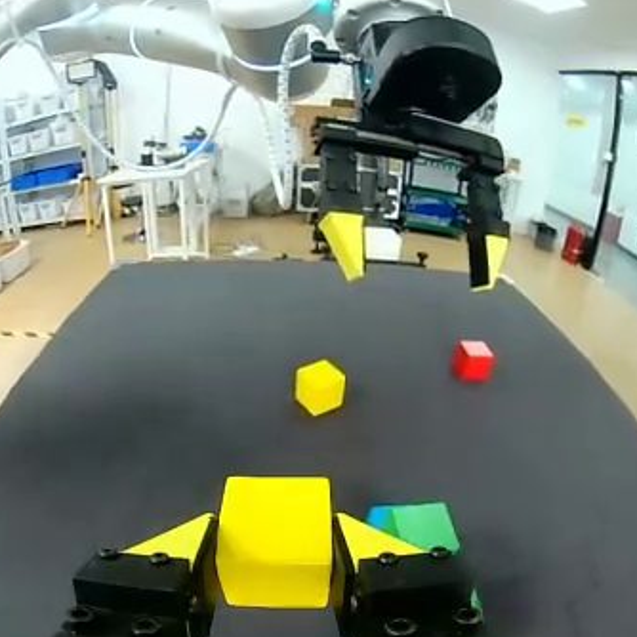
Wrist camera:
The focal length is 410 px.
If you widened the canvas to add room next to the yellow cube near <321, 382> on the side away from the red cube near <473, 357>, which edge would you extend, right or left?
Left.

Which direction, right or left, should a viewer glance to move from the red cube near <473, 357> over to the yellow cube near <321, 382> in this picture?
Left.

